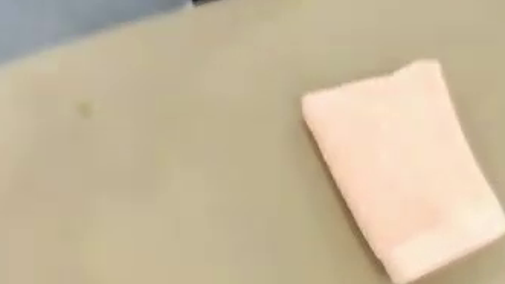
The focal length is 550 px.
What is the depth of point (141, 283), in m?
0.598
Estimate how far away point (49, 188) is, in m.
0.605
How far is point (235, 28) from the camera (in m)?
0.731
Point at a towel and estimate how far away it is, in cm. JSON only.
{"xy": [424, 206], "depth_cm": 63.7}
